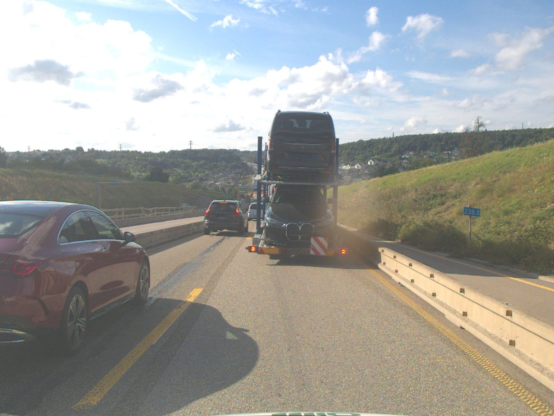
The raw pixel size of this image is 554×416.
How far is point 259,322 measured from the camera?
23.7ft

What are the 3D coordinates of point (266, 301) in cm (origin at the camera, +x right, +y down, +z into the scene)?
(-16, 139, 875)

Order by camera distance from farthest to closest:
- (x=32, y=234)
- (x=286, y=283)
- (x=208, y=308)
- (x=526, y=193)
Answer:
(x=526, y=193) > (x=286, y=283) > (x=208, y=308) > (x=32, y=234)

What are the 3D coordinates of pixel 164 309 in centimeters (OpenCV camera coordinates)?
(-162, 138, 806)

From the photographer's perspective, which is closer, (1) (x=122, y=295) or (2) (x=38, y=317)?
(2) (x=38, y=317)

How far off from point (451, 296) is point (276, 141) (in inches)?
296

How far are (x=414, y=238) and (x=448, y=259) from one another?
567 centimetres

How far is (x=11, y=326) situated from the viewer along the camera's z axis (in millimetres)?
4341

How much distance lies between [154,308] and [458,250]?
503 inches

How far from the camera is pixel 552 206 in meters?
20.8

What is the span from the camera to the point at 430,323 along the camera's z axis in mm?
7297

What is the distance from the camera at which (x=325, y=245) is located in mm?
13720

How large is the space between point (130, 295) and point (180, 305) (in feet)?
3.40

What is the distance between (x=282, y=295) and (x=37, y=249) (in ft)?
16.3

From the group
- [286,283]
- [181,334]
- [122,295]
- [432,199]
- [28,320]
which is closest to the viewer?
[28,320]

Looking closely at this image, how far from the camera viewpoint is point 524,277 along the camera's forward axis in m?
11.9

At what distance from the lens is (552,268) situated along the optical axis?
12.4 m

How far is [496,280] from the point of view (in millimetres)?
11502

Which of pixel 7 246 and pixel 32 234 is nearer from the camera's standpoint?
pixel 7 246

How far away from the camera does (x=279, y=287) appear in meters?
10.3

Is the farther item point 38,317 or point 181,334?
point 181,334

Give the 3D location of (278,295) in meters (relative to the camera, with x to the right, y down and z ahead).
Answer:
(0.02, 1.39, 9.35)

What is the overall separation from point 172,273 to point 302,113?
5262mm
